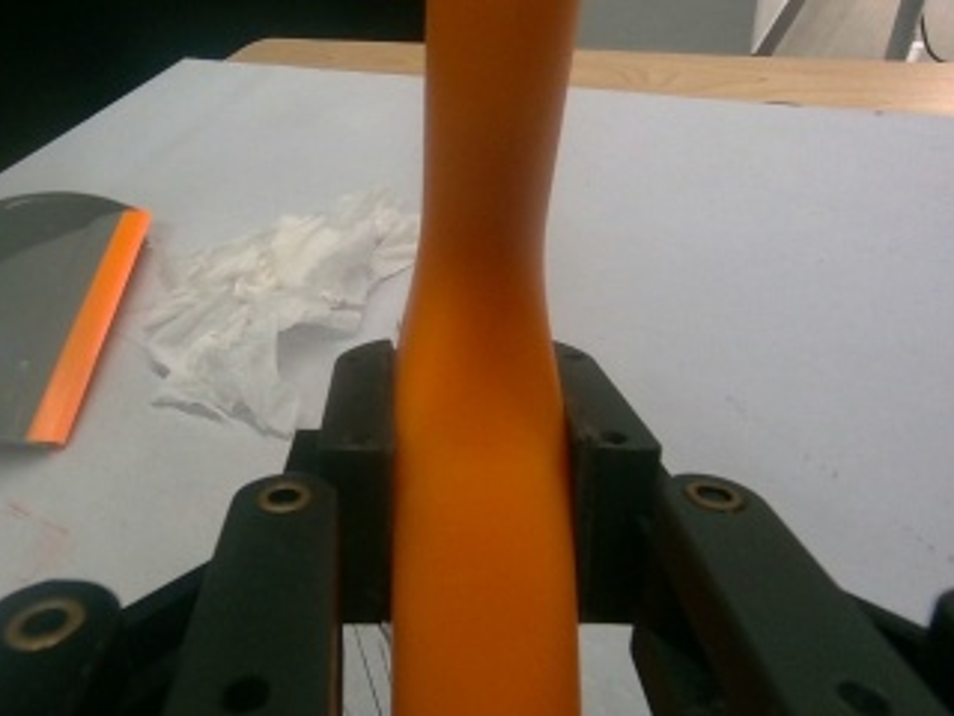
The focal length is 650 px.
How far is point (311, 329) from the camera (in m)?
0.305
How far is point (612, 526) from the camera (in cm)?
7.6
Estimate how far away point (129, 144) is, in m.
0.525
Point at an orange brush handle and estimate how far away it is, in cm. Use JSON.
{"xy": [484, 529], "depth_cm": 7.3}
